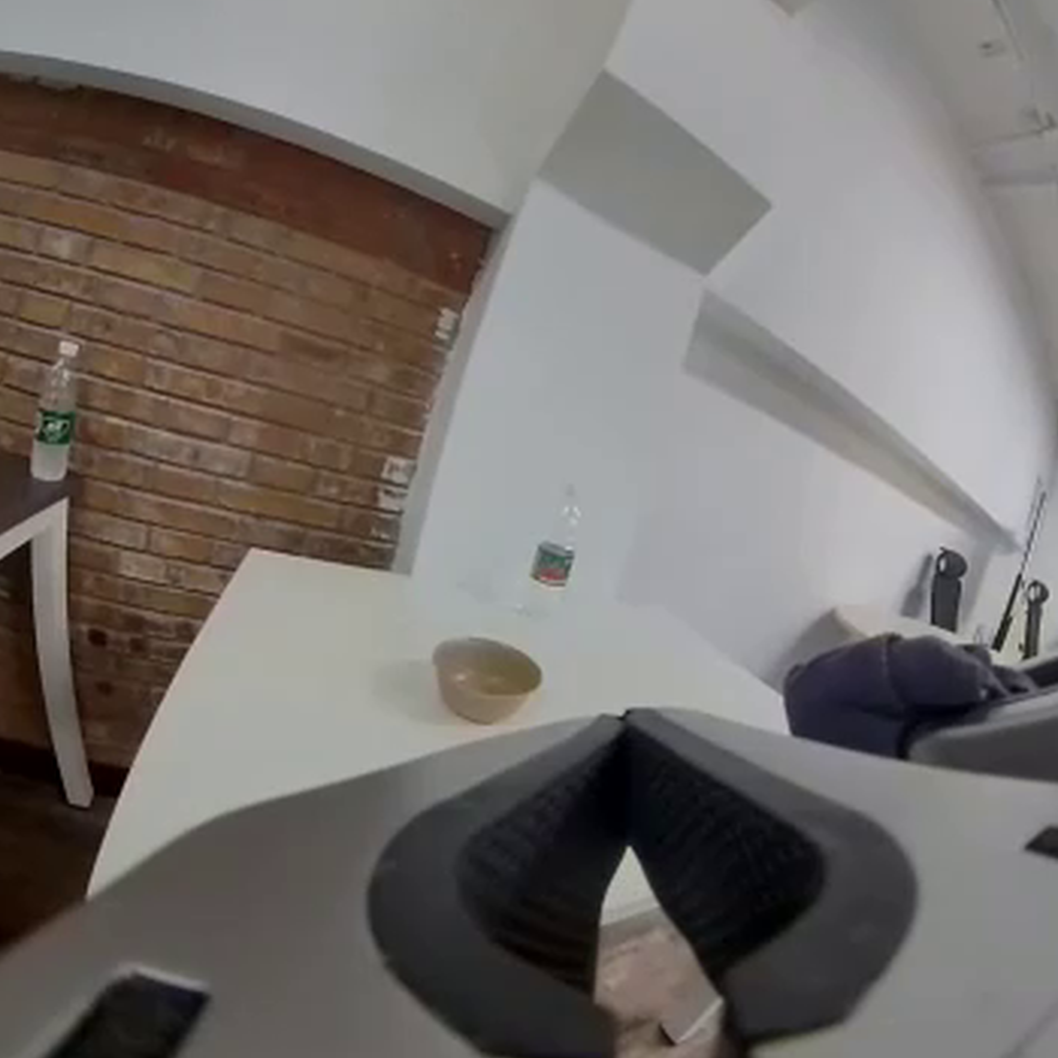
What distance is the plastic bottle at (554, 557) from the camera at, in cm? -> 69.2 centimetres
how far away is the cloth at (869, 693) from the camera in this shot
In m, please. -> 0.115 metres
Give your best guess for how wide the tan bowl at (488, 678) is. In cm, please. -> 9.9 centimetres
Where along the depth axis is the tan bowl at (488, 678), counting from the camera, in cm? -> 45.7 centimetres
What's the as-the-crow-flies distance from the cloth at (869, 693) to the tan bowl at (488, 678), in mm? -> 417 millimetres
